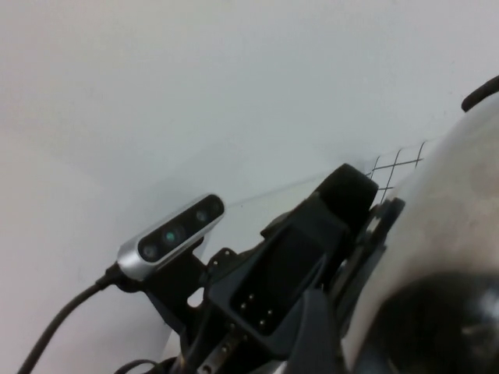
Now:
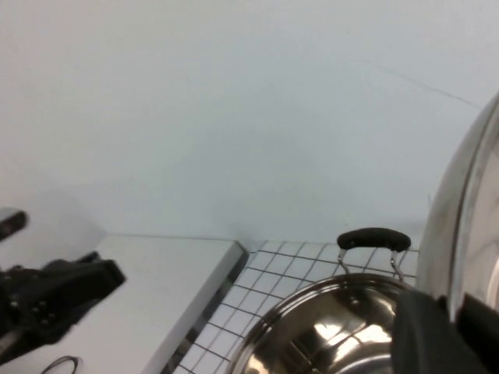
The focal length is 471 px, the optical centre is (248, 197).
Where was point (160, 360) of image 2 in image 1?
hidden
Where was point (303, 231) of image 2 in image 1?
[417, 127]
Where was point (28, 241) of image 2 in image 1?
hidden
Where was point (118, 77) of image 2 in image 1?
[165, 35]
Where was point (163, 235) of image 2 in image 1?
[272, 191]
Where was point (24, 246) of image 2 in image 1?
hidden
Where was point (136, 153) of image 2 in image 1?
[213, 113]
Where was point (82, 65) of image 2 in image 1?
[128, 39]
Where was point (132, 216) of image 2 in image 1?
[236, 182]
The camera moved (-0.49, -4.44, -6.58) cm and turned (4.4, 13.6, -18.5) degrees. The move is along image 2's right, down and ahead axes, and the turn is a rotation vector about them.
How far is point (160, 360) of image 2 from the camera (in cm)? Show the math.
In image 1: hidden, so can't triangulate
Depth ≈ 81.3 cm
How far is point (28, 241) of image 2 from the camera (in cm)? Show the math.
In image 1: hidden, so can't triangulate
Depth ≈ 125.5 cm
